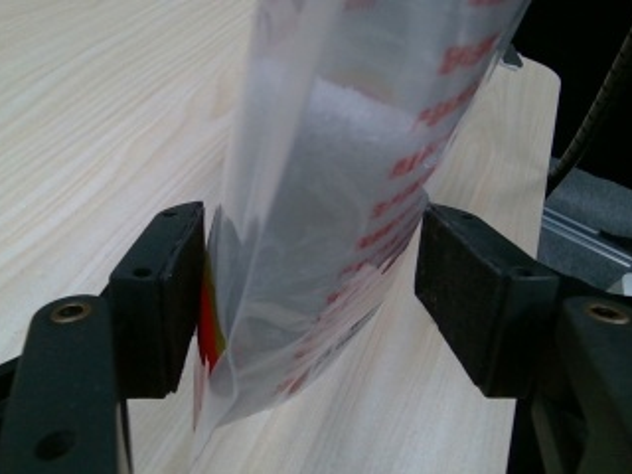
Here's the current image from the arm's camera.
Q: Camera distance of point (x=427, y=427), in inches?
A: 8.1in.
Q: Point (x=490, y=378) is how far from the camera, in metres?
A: 0.082m.
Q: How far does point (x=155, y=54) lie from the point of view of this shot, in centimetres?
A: 34.1cm.
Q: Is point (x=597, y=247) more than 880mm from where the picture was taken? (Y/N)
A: Y.
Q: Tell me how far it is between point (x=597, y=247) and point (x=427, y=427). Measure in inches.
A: 51.4in.
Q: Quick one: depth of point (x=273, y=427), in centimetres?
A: 19.0cm.
